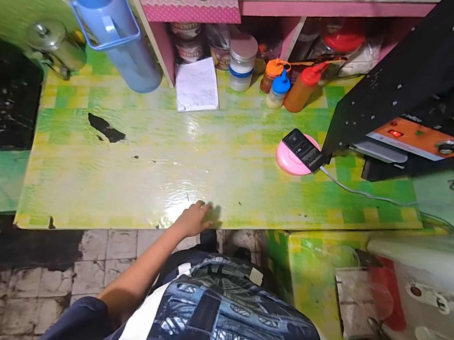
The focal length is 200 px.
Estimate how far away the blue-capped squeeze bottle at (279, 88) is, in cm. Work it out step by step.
Edges: (286, 69), (269, 107)
Physical size ≈ 15.4 cm
Size in the image = sqrt((286 - 269)^2 + (107 - 69)^2) = 42 px
Depth = focal length * physical size / size in the image = 200 * 15.4 / 42 = 73.3 cm
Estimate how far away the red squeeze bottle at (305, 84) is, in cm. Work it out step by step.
Edges: (324, 62), (292, 112)
Physical size ≈ 21.1 cm
Size in the image = sqrt((324 - 292)^2 + (112 - 62)^2) = 59 px
Depth = focal length * physical size / size in the image = 200 * 21.1 / 59 = 71.5 cm
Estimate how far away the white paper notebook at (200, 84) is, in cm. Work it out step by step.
Edges: (199, 60), (199, 111)
Physical size ≈ 20.0 cm
Size in the image = 111 - 60 = 51 px
Depth = focal length * physical size / size in the image = 200 * 20.0 / 51 = 78.4 cm
